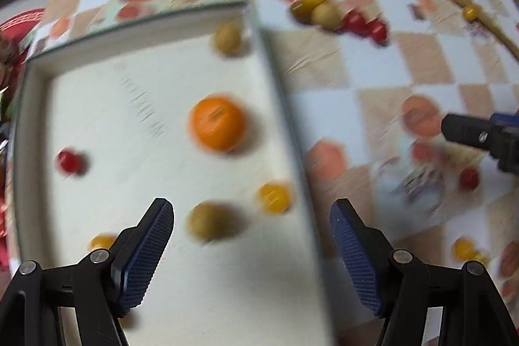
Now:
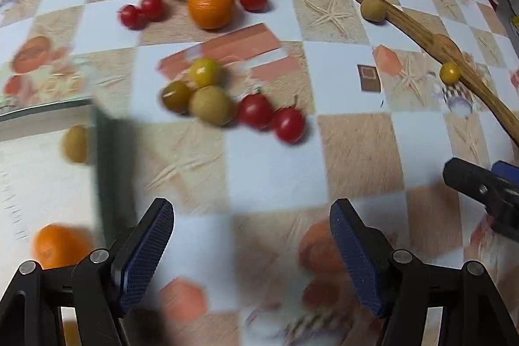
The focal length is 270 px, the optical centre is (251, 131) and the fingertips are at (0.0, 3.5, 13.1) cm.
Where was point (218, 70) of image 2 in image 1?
out of view
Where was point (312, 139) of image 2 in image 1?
[393, 44]
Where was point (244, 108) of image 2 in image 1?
[349, 19]
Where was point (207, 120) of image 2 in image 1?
[325, 26]
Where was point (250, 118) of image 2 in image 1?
[354, 26]
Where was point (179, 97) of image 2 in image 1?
[305, 8]
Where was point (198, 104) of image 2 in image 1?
[322, 12]
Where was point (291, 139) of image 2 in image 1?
[381, 41]
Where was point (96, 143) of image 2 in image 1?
[257, 29]
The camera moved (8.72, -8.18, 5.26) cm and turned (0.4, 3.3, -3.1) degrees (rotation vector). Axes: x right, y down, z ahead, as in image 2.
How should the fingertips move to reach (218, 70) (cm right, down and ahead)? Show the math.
Same point in image 1: out of view, so can't triangulate
Depth by eye: about 17.6 cm
Right of the camera = (x - centre x) * depth / focal length = (218 - 251) * 17.6 / 270 = -2.2 cm
Down from the camera = (y - centre y) * depth / focal length = (70 - 131) * 17.6 / 270 = -4.0 cm
From the fingertips = (right, down, depth) - fingertips = (-2.2, -4.0, 17.6) - (0.0, 3.5, 13.1) = (-2.2, -7.5, 4.5) cm
Would closing now pinch that exact spot? no
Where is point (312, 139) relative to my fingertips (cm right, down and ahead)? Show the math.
Same point in image 1: (393, 44)
Lens distortion: too large to triangulate
Depth by eye: about 18.5 cm
Right of the camera = (x - centre x) * depth / focal length = (312 - 251) * 18.5 / 270 = 4.2 cm
Down from the camera = (y - centre y) * depth / focal length = (139 - 131) * 18.5 / 270 = 0.5 cm
From the fingertips = (right, down, depth) - fingertips = (4.2, 0.5, 18.5) - (0.0, 3.5, 13.1) = (4.2, -3.0, 5.4) cm
Would closing now pinch that exact spot? no
